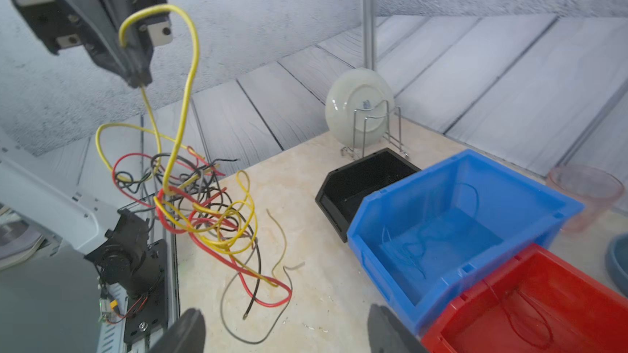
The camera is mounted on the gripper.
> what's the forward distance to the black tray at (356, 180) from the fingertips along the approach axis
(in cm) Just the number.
39
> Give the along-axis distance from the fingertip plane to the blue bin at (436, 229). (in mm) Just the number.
275
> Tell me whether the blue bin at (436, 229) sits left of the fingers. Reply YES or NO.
NO
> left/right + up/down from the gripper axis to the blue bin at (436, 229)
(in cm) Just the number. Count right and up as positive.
+25, -18
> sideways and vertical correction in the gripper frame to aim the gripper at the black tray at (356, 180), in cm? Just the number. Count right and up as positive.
+14, -15
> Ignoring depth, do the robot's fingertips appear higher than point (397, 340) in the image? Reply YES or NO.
YES
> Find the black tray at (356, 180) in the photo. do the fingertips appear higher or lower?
lower
